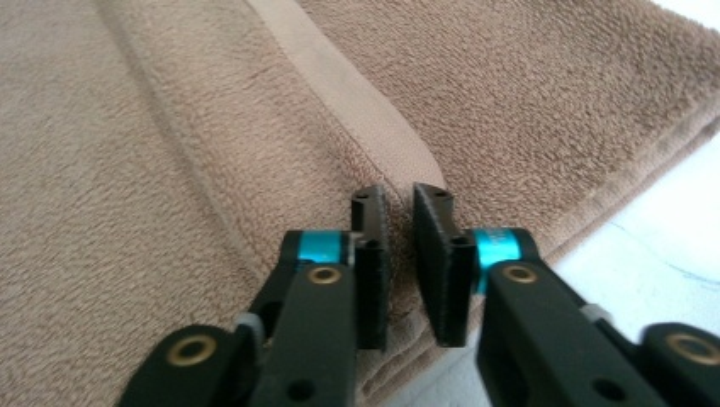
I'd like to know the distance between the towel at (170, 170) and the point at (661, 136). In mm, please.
about 157 millimeters
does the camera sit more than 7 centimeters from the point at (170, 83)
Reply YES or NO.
YES
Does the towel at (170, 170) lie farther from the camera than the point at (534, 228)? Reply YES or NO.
YES
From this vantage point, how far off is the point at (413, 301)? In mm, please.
about 92 millimeters
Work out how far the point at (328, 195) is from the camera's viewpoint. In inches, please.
about 4.4 inches
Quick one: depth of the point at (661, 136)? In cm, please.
about 9.9 centimeters
